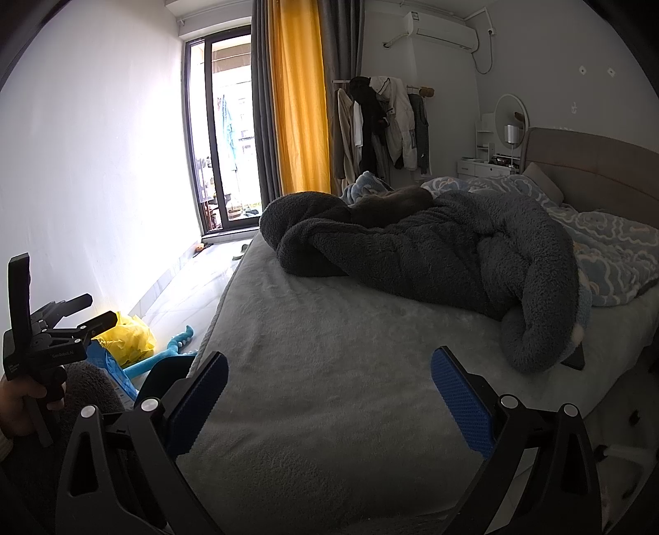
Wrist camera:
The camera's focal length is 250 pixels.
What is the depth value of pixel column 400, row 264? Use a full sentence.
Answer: Pixel column 400, row 264 appears at a camera distance of 469 millimeters.
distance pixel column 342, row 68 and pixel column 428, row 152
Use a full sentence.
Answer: Between pixel column 342, row 68 and pixel column 428, row 152, the distance is 1066 millimeters.
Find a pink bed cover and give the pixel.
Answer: I can't see the pink bed cover here.
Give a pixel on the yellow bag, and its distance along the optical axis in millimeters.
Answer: column 130, row 338, 860 millimeters
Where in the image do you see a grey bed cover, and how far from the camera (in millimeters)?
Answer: column 330, row 350, 342 millimeters
